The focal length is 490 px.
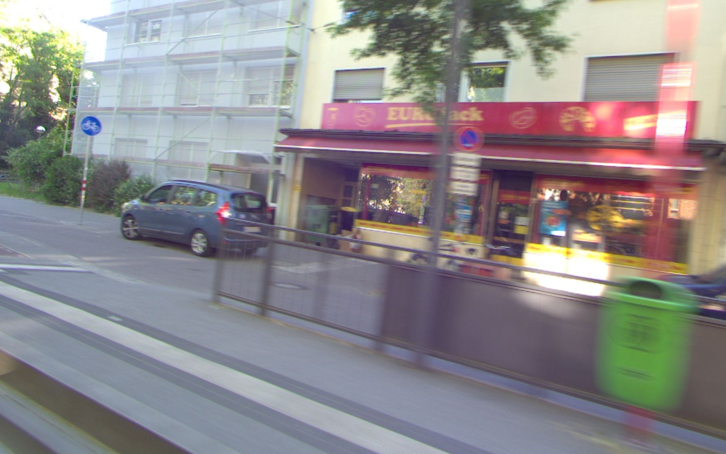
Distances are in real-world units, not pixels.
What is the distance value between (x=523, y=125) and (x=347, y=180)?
8.23 meters

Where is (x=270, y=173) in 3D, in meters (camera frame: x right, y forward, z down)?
(-3.06, 16.26, -1.71)

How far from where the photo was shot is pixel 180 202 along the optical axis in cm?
1228

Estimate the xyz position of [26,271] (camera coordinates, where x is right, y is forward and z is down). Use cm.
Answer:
(-420, 617, 54)

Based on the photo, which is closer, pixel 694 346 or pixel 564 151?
pixel 694 346

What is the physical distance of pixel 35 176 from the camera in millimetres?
24796

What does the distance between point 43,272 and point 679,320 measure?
270 inches

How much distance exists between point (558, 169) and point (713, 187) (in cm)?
332

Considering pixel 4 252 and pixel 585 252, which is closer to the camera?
pixel 4 252

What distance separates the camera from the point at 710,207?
10.8 meters

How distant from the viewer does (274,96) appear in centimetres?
1784

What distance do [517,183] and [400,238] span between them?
12.1ft

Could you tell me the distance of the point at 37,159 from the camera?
24.2 m

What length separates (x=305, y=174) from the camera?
16915 millimetres

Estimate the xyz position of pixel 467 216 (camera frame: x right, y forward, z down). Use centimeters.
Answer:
(288, 1348, -29)

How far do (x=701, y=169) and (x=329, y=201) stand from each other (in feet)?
38.1

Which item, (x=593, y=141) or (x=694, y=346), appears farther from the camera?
(x=593, y=141)

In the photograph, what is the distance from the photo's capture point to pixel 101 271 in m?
7.31

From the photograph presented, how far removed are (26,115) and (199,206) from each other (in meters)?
39.5

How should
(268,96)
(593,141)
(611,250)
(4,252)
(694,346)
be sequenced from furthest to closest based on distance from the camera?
(268,96), (611,250), (593,141), (4,252), (694,346)

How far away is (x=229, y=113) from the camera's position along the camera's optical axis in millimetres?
17499

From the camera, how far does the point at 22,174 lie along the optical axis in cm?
2386

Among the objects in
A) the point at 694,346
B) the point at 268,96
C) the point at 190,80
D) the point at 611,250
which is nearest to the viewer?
the point at 694,346
